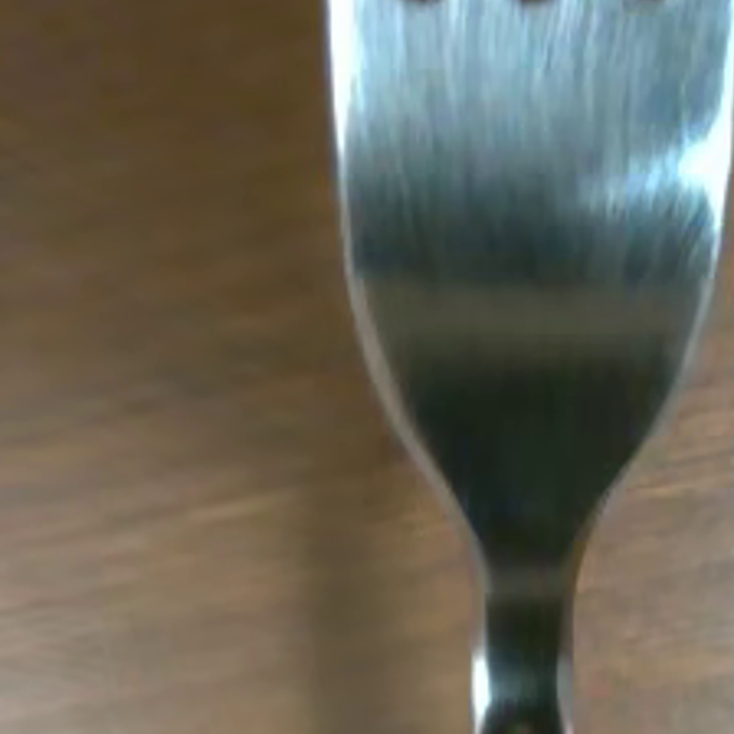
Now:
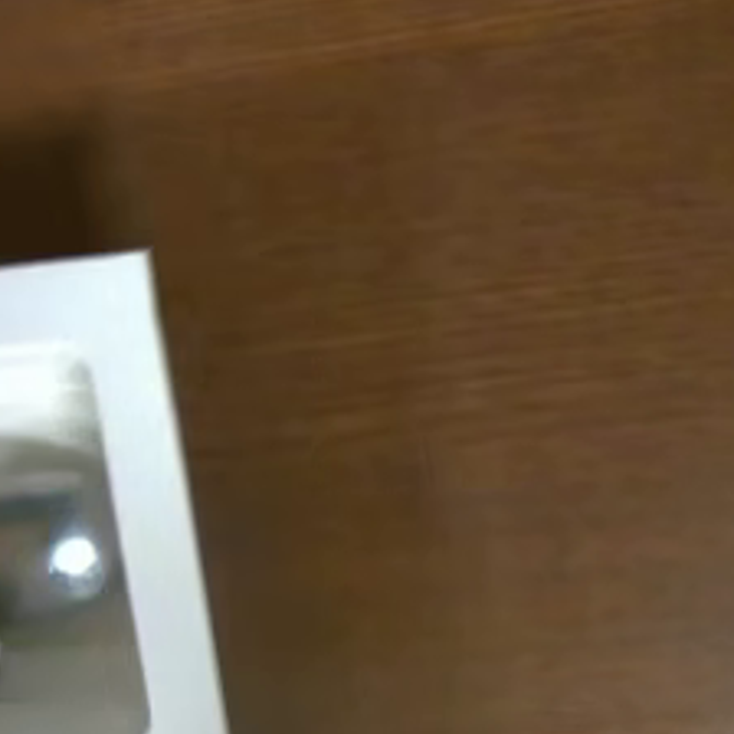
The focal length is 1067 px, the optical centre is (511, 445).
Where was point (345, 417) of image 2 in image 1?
out of view
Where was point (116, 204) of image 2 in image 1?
out of view
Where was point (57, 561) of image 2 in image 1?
out of view
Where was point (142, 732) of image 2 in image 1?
out of view
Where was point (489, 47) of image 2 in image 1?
out of view
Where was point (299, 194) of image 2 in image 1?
out of view
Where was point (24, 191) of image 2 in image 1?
out of view
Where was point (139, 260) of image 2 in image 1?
out of view
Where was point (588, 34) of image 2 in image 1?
out of view
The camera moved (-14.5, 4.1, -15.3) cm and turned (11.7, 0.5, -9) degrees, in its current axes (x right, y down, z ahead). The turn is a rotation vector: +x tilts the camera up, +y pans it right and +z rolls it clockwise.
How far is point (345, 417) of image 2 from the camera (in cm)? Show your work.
Same point in image 1: out of view, so can't triangulate
Depth by eye ≈ 29.0 cm
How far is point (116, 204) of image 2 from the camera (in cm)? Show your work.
Same point in image 1: out of view, so can't triangulate
Depth by eye ≈ 28.7 cm
